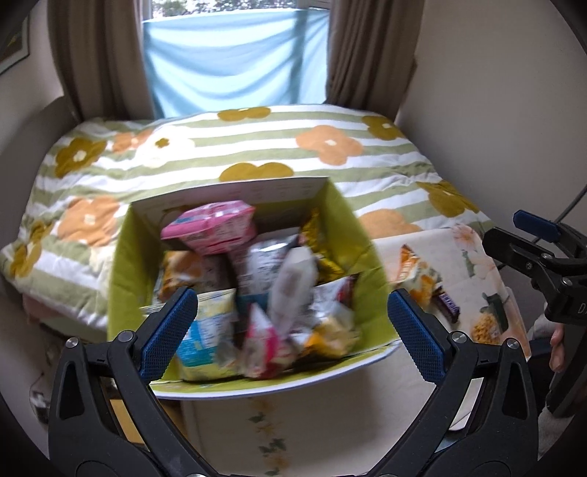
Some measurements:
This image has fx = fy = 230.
point [222, 86] distance to camera: 45.1 inches
depth to point [296, 135]: 36.5 inches
depth of point [376, 364]: 10.9 inches
farther from lens, point [190, 134] or point [281, 65]: point [281, 65]
Distance (point [194, 284], point [281, 65]): 53.7 inches
distance from camera to point [194, 284]: 9.9 inches
direct distance point [376, 364]–point [296, 135]: 35.0 inches
